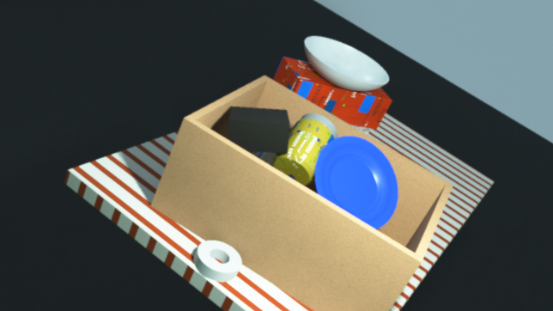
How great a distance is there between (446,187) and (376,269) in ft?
0.91

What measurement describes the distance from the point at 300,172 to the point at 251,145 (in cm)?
9.1

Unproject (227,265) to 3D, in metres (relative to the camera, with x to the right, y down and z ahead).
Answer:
(-0.073, 0.163, 0.965)

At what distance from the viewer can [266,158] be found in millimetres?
1139

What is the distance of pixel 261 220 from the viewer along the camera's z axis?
0.97 meters

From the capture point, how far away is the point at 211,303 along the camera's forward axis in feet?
6.98

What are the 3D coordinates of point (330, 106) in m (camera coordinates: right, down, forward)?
(0.112, -0.101, 1.355)

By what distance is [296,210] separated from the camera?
941 mm

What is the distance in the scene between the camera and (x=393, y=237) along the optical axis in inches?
47.83

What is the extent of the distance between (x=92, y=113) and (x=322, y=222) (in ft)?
6.82

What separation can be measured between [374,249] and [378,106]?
54.8cm

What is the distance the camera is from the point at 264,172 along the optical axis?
941 mm

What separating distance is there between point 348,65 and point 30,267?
45.81 inches

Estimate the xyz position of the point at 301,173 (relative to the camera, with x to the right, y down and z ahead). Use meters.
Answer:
(0.041, 0.028, 1.043)

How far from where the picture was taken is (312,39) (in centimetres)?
139.6

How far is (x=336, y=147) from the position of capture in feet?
3.52

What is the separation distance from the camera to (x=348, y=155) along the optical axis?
108.6cm
